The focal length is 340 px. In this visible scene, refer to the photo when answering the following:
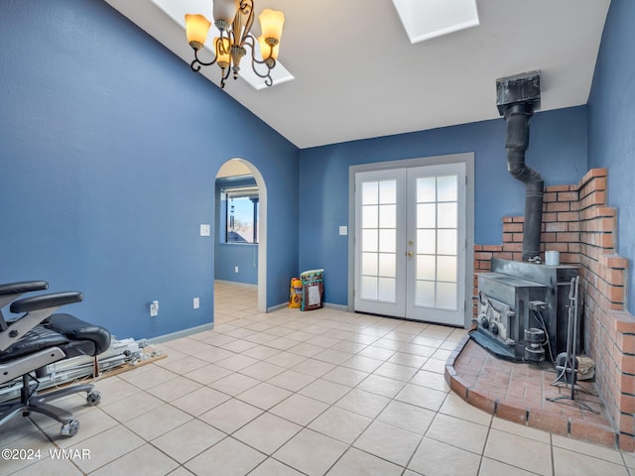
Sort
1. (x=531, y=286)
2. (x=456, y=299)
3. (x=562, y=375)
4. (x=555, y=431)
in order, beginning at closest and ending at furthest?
(x=555, y=431), (x=562, y=375), (x=531, y=286), (x=456, y=299)

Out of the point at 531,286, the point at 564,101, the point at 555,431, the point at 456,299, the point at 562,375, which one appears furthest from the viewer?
the point at 456,299

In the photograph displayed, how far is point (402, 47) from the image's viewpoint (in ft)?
9.86

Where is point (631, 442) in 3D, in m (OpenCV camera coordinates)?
(1.62, 1.06, 1.75)

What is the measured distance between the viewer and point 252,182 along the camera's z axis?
23.0 feet

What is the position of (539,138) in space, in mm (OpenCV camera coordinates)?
(2340, -1052, 3576)

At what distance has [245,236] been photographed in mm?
7273

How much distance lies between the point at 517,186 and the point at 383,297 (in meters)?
2.10

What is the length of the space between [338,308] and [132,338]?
108 inches

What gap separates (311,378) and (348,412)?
561 mm

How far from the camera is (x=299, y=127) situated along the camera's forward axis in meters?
4.71

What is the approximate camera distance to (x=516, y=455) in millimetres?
1744

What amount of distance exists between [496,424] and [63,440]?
8.10 ft

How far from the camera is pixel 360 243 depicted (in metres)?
4.82

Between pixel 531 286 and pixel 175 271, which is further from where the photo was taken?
pixel 175 271

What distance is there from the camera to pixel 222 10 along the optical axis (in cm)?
204

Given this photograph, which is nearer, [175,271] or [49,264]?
[49,264]

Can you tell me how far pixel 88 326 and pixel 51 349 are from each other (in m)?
0.22

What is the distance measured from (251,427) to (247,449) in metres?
0.20

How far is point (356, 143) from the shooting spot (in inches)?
190

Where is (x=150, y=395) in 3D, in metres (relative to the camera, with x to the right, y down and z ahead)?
(-1.18, 1.11, 2.39)

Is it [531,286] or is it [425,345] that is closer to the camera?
[531,286]

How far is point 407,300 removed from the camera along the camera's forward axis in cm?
442
